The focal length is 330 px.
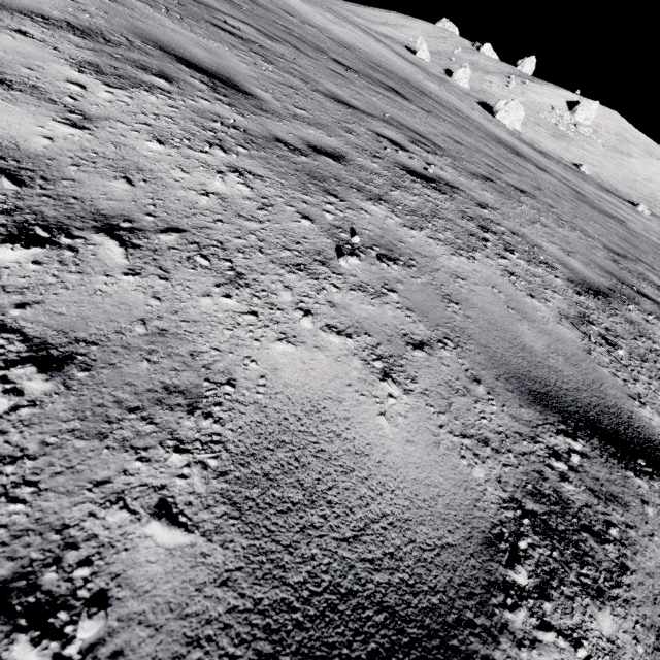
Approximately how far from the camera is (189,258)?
1.29 metres

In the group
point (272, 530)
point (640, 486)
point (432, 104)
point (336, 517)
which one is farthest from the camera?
point (432, 104)

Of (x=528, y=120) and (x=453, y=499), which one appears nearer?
(x=453, y=499)

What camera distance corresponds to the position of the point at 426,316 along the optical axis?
1.65m

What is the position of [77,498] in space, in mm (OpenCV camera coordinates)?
(-529, 354, 692)

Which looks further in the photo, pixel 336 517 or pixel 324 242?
pixel 324 242

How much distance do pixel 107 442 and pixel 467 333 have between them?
5.12ft

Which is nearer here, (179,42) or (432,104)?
(179,42)

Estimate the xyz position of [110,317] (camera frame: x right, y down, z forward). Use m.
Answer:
(-0.66, -0.04, 1.00)

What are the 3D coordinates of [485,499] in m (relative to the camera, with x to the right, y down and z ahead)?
(0.49, 0.54, 1.05)

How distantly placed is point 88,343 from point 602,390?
2488 millimetres

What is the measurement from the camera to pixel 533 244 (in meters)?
3.70

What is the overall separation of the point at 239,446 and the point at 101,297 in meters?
0.64

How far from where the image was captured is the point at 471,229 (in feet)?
10.1

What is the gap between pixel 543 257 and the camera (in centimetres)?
352

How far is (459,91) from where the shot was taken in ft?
122

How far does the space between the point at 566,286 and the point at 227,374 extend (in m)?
3.36

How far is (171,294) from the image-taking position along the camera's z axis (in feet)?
3.74

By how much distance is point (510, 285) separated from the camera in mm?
2498

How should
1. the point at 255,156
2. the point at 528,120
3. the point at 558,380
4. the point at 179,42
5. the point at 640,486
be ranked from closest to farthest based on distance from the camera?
the point at 640,486 < the point at 558,380 < the point at 255,156 < the point at 179,42 < the point at 528,120

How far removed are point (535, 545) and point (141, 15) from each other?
528 cm

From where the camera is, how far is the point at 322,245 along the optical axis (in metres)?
1.71

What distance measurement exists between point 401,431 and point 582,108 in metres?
71.6
